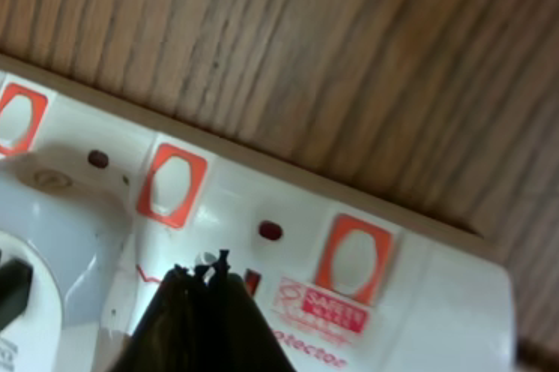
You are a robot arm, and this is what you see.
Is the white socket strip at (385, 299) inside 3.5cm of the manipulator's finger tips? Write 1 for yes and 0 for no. 0
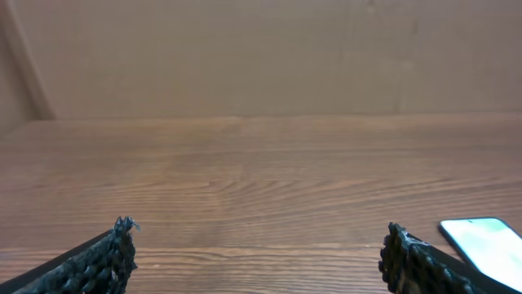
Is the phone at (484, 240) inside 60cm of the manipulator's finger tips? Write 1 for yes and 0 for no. 1
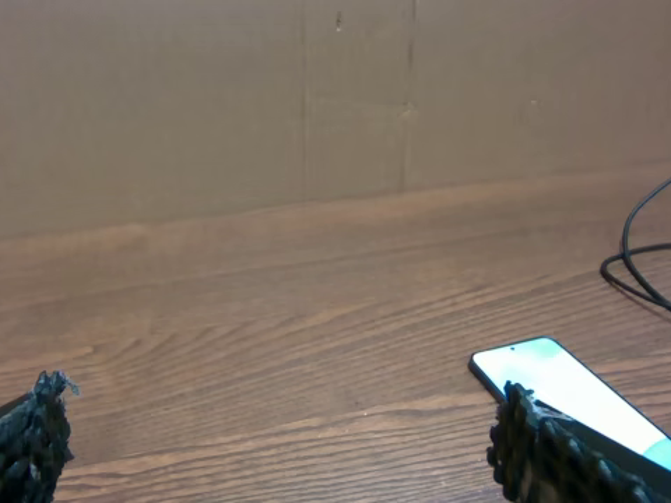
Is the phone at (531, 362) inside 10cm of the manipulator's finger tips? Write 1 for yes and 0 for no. 0
